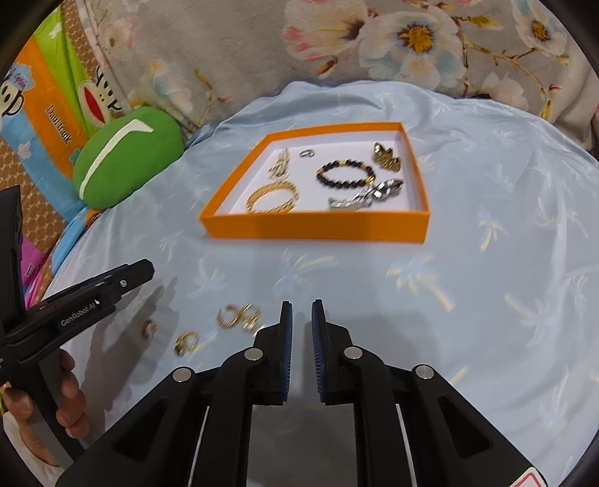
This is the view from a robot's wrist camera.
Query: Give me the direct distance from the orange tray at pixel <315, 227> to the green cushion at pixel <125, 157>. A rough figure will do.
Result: About 56 cm
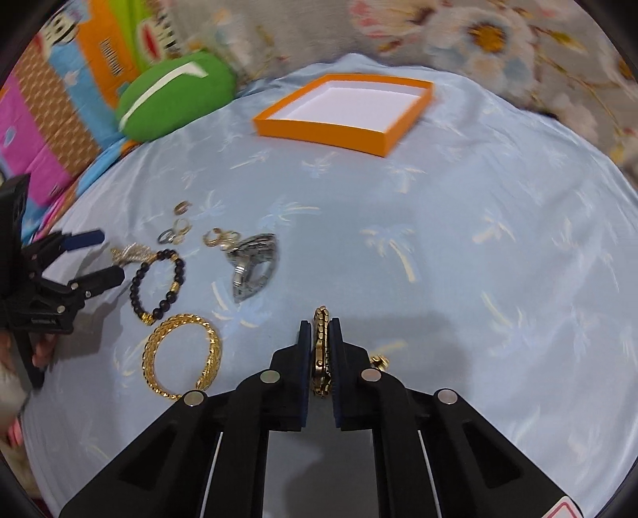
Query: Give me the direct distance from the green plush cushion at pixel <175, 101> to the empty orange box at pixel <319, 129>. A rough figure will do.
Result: About 48 cm
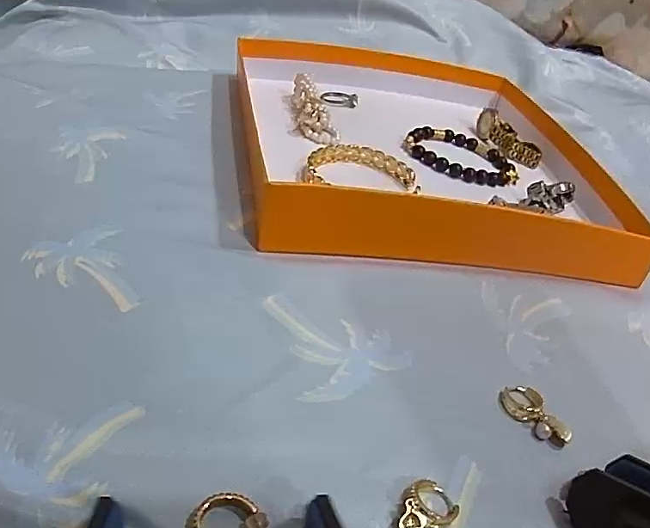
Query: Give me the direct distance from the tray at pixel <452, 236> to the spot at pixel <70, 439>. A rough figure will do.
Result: About 16 cm
